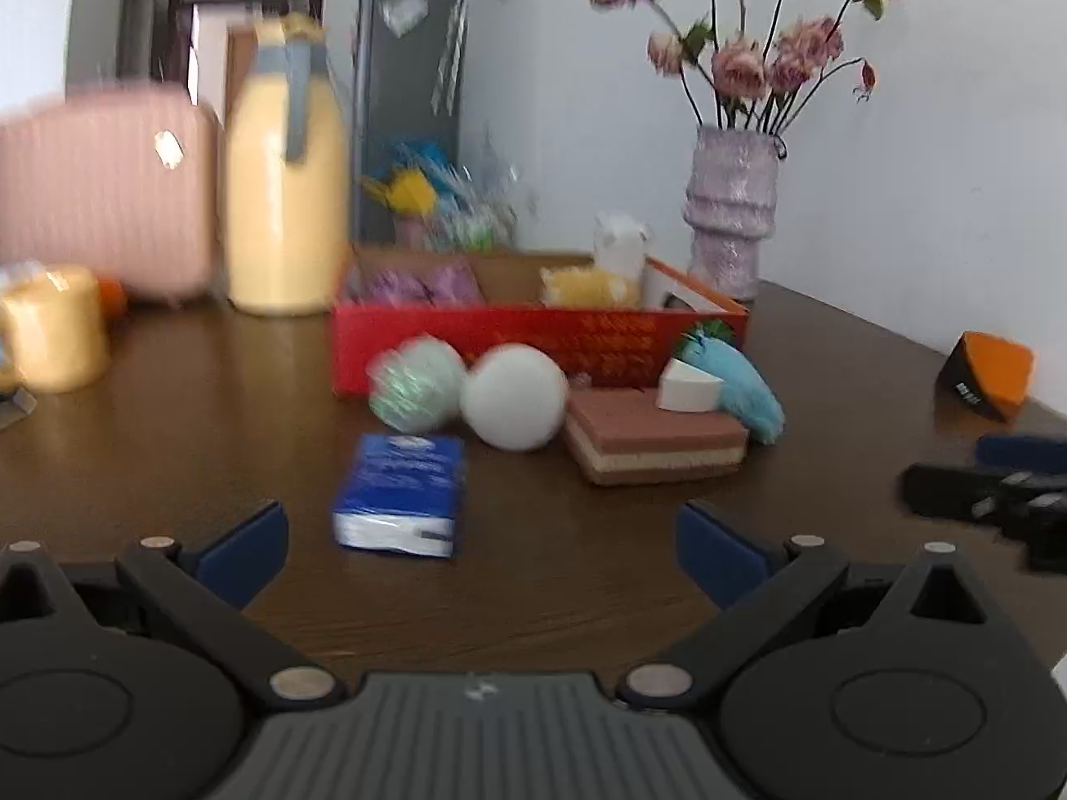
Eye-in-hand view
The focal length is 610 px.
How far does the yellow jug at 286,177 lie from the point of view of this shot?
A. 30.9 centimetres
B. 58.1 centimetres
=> B
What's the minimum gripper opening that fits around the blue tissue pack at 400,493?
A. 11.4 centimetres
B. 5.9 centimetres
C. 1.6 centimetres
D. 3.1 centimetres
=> B
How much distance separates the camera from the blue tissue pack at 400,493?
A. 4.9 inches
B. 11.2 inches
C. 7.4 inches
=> B
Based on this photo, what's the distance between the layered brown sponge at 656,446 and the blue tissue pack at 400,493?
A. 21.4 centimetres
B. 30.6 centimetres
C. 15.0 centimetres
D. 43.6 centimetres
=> C
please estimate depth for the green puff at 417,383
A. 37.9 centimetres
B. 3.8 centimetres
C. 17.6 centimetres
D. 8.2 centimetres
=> A
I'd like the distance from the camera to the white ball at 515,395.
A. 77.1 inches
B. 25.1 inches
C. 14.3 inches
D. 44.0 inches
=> C
